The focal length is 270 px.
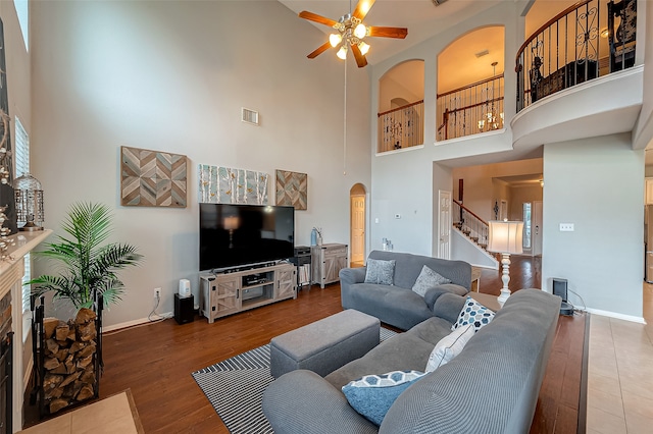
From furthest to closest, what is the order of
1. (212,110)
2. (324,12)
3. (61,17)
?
(324,12)
(212,110)
(61,17)

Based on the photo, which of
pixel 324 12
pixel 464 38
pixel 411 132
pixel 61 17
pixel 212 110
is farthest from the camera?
pixel 411 132

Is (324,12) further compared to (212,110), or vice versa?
(324,12)

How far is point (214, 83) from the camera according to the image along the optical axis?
414cm

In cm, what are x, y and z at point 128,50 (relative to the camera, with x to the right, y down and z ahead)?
(-247, -207, 339)

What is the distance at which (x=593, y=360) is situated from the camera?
9.05 ft

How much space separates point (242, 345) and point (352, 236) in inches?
221

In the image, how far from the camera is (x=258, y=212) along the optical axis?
14.1ft

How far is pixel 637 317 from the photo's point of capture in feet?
12.1

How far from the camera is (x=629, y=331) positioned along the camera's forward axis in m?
3.40

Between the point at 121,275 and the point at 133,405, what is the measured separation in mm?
1823

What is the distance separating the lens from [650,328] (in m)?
3.47

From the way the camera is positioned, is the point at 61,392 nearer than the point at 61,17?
Yes

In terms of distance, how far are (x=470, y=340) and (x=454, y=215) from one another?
8.06 metres

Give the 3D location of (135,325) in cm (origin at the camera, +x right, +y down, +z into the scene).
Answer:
(-241, 137, 344)

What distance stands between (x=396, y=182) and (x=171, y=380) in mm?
5632

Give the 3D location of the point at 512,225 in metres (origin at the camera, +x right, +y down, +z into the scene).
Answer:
(2.13, 0.10, 3.12)

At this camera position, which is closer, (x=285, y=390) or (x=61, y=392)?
(x=285, y=390)

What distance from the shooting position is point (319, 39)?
5711 mm

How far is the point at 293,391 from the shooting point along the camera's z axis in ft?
4.28

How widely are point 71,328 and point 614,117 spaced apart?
5655 mm

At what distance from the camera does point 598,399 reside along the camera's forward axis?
218cm

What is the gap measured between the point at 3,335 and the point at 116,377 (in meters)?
1.28
